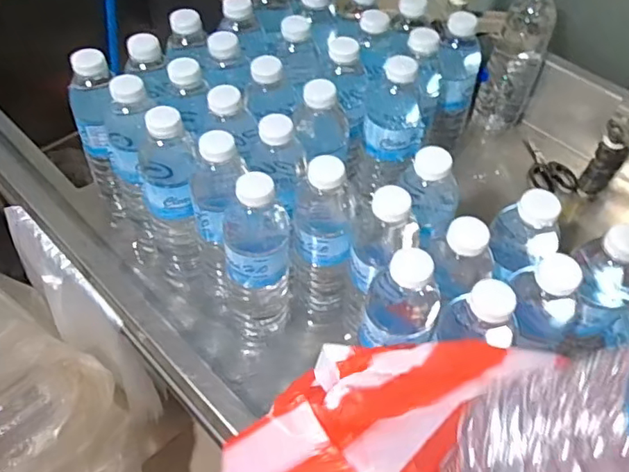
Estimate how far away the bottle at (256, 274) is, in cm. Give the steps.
Endpoints: (256, 171), (256, 355)
Physical size ≈ 17.4 cm
Size in the image = 355 - 171 = 184 px
Focal length ≈ 560 px
Distance = focal length * physical size / size in the image = 560 * 17.4 / 184 = 53.0 cm
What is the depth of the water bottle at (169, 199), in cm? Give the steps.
Endpoints: (167, 106), (175, 287)
Physical size ≈ 18.5 cm
Size in the image = sqrt((175 - 167)^2 + (287 - 106)^2) = 181 px
Distance = focal length * physical size / size in the image = 560 * 18.5 / 181 = 57.2 cm
